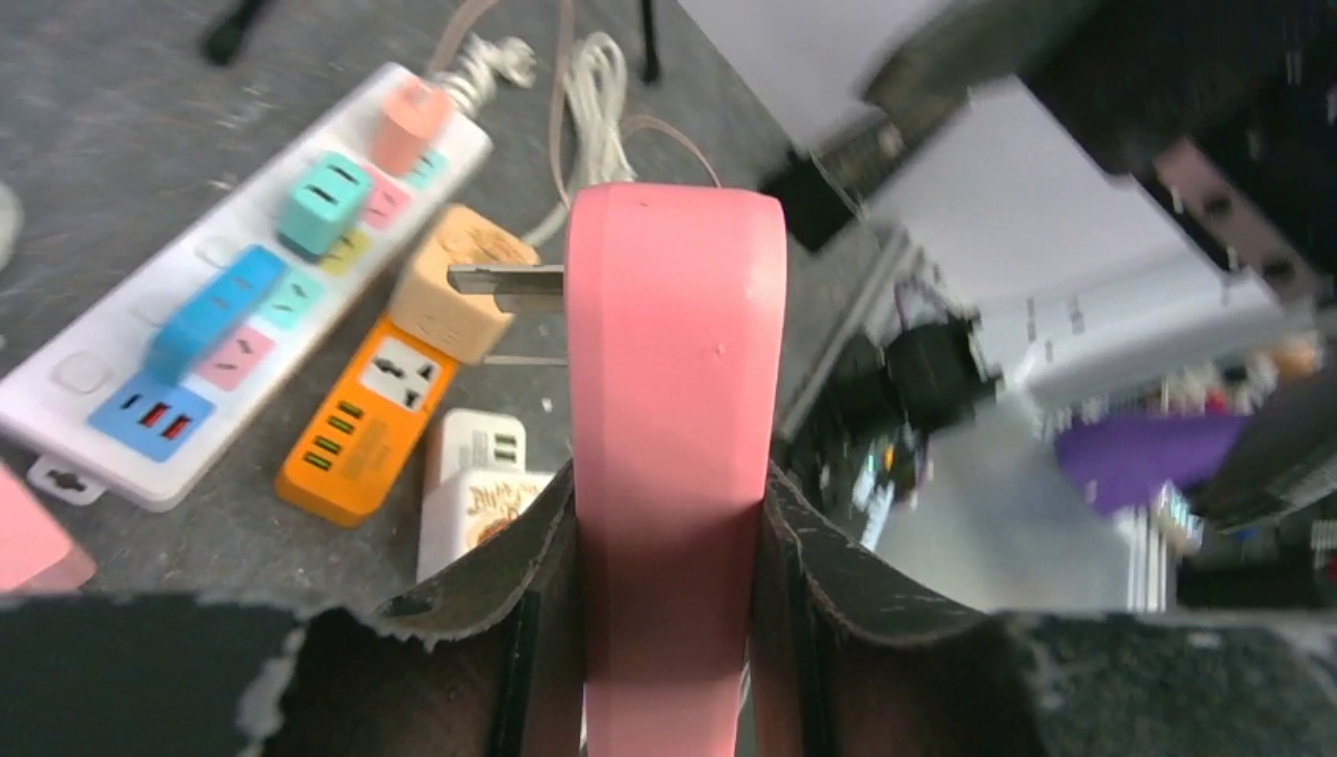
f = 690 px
Suppose the picture is shown in a mirror. Does the plug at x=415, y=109 then appear on the right?
Answer: Yes.
Someone sees this photo directly on a screen. Which half, left or right, should they look at to find the orange socket strip at x=360, y=437?
Answer: Left.
After mirroring the image horizontally, which of the two has the larger x coordinate, the plug or the small white power strip at x=81, y=371?
Answer: The small white power strip.
True or false: from the camera, it is false that the orange socket strip at x=360, y=437 is left of the small white power strip at x=81, y=371?
Answer: True.
